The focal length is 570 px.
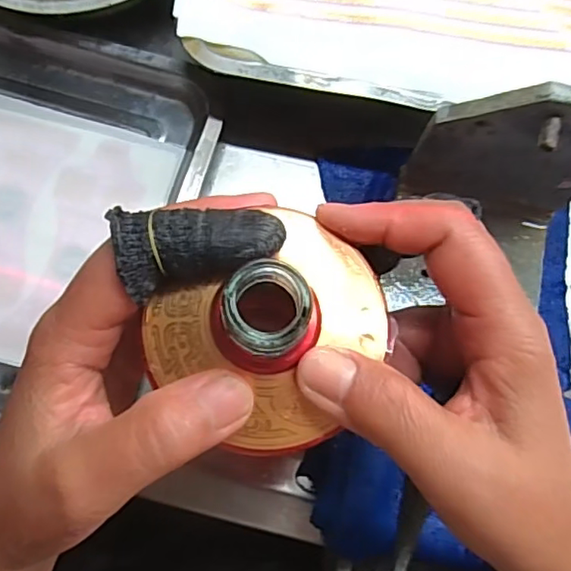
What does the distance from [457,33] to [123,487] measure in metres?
0.343

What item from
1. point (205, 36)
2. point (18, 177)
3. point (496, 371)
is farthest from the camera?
point (18, 177)

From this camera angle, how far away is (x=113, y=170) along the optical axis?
0.375m

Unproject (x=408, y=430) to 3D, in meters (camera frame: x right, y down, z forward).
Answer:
(0.034, 0.040, 0.163)

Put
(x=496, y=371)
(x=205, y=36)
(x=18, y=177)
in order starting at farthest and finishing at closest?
(x=18, y=177) > (x=205, y=36) > (x=496, y=371)

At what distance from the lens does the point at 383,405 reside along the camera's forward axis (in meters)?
0.166

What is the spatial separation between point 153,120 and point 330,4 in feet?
0.459

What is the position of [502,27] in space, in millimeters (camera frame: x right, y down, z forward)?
(137, -166, 370)

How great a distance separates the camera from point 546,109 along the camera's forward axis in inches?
10.68

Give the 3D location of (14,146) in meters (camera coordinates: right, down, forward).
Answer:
(-0.185, -0.095, 0.376)

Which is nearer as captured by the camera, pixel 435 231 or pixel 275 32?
pixel 435 231

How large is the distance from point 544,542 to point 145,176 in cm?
30.3

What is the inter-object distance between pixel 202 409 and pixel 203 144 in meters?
0.240

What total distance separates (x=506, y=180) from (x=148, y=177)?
22.6 cm

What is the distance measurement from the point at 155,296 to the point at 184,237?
25 millimetres

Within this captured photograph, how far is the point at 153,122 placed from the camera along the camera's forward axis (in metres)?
0.385

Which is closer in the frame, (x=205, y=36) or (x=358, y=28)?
(x=205, y=36)

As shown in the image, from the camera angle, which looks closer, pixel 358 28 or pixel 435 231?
pixel 435 231

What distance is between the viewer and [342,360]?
0.173 m

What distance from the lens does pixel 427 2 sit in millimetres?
377

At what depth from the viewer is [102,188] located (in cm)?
37.2

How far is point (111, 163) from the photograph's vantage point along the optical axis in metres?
0.377

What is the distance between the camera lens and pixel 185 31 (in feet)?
1.076
